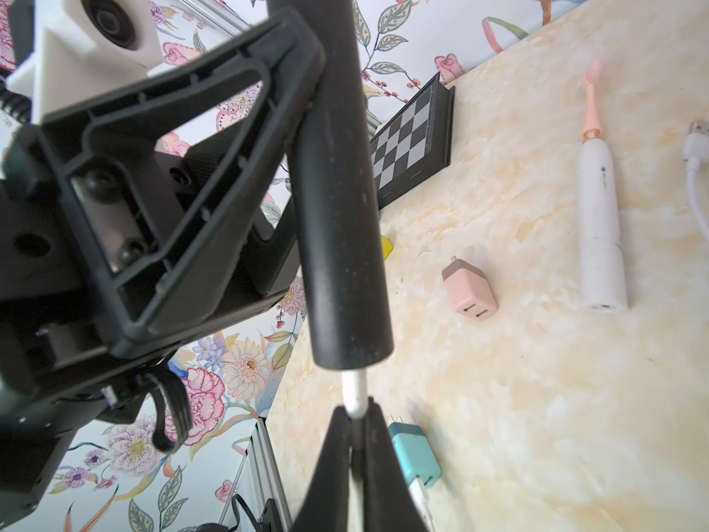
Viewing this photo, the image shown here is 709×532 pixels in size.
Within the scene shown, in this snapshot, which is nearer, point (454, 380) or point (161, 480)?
point (454, 380)

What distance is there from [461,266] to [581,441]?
0.477ft

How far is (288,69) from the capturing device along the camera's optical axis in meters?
0.06

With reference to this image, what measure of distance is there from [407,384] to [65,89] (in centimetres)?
34.9

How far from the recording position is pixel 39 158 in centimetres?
7.1

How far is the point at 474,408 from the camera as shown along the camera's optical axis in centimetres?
27.1

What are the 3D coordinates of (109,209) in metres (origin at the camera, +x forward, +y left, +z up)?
(0.074, 0.061, 0.013)

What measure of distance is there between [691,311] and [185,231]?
26.3 centimetres

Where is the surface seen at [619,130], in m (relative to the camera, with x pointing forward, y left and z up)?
(0.242, -0.220, 0.105)

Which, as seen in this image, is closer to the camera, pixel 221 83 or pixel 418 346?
pixel 221 83

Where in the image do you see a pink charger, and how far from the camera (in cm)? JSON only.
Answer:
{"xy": [470, 290], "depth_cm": 26.8}

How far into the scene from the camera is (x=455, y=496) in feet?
0.85

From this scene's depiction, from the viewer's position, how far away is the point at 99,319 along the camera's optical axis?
7.3cm

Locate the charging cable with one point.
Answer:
(353, 392)

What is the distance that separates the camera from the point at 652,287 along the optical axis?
0.19 meters

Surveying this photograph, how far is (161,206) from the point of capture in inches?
3.11

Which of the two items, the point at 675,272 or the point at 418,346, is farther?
the point at 418,346

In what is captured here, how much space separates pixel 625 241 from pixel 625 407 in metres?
0.10

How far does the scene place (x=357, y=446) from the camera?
8.0 centimetres
